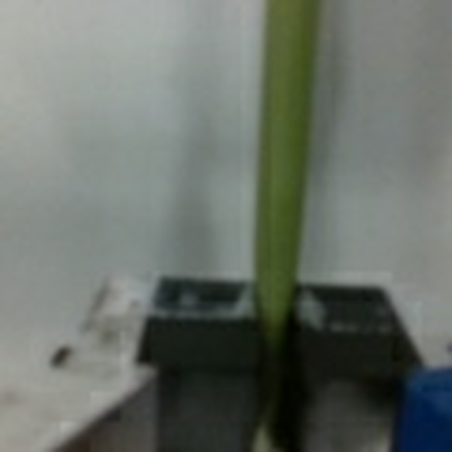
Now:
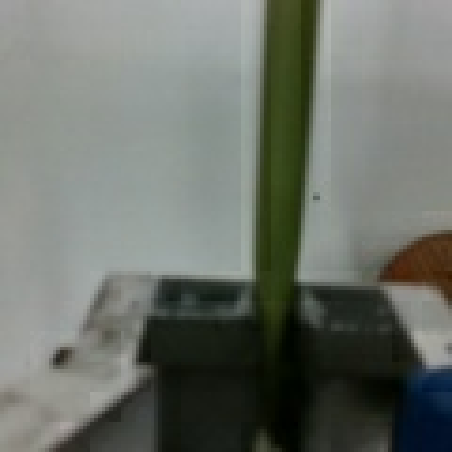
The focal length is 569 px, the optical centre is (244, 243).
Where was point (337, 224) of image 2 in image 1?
out of view
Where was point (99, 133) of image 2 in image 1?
out of view
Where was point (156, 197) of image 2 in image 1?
out of view
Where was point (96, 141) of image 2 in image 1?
out of view
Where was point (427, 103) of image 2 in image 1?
out of view
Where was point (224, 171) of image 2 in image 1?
out of view
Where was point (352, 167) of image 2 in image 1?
out of view
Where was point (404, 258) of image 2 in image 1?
out of view
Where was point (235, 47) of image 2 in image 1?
out of view
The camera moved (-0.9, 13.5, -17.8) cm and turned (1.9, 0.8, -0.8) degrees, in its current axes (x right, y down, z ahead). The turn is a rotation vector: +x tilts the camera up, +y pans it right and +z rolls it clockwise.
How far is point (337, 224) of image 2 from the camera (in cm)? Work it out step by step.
Match in image 1: out of view, so can't triangulate
Depth ≈ 30.9 cm
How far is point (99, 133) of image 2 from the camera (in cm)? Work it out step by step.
Match in image 1: out of view, so can't triangulate
Depth ≈ 28.9 cm
